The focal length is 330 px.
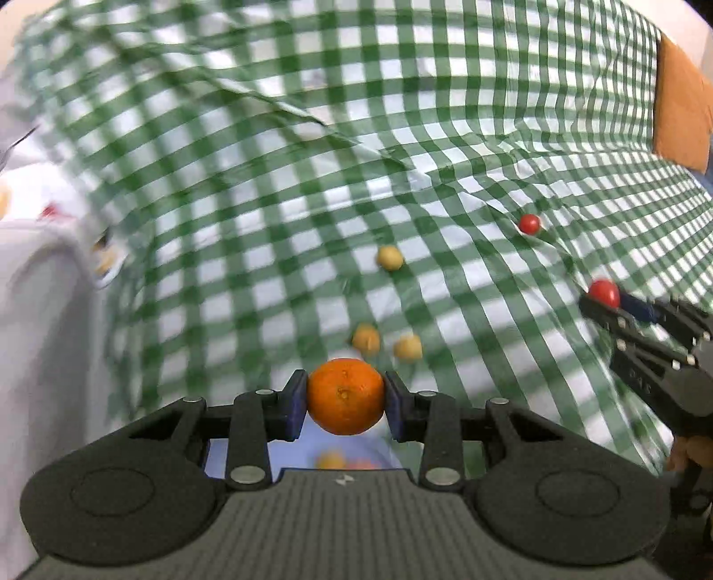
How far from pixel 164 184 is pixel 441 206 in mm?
394

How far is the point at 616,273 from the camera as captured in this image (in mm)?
373

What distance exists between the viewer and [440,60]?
0.413 metres

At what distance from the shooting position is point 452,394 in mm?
299

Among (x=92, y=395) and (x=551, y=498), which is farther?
(x=92, y=395)

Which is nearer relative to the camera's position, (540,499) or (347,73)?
(540,499)

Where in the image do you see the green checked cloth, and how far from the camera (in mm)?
(311, 178), 442 mm

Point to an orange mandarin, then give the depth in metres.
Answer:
[345, 396], 0.127 metres

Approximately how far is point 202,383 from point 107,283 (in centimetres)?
24.4

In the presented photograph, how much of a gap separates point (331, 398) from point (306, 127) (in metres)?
0.389

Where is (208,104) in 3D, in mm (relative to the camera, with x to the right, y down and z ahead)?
(-185, -257, 362)

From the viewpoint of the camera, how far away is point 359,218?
421mm

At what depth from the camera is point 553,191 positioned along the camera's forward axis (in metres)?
0.455

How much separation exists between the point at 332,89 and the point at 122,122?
300mm

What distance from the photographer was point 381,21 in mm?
352

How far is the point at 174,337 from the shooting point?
328 millimetres

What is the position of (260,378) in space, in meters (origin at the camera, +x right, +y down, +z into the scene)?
(-0.080, 0.075, 0.293)

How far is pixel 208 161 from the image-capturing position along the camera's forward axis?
0.408 metres

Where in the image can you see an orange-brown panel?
(682, 116)

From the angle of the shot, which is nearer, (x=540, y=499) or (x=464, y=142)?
(x=540, y=499)
